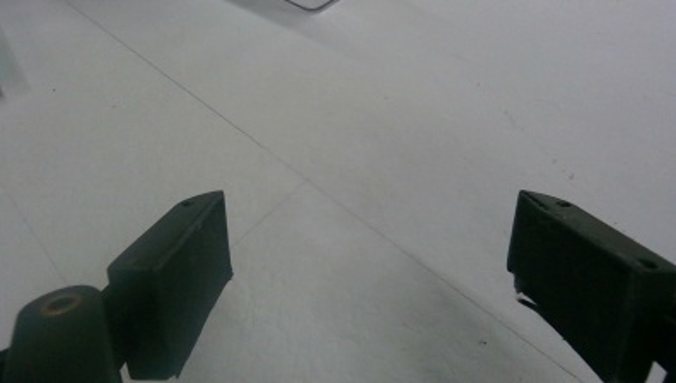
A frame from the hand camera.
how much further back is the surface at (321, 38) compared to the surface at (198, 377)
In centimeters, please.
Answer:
That's about 9.7 cm.
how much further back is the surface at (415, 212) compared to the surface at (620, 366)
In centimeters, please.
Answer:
That's about 8.2 cm.
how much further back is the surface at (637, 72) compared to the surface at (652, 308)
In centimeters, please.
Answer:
That's about 12.2 cm.
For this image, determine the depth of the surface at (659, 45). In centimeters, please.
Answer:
Roughly 19.4 cm from the viewpoint.
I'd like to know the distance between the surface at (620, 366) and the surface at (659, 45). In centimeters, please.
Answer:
Estimated: 20.6 cm.
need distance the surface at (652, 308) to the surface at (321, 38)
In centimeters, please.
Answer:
Around 19.8 cm, point to point.
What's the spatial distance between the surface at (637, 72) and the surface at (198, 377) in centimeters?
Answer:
Roughly 23.6 cm in a straight line.
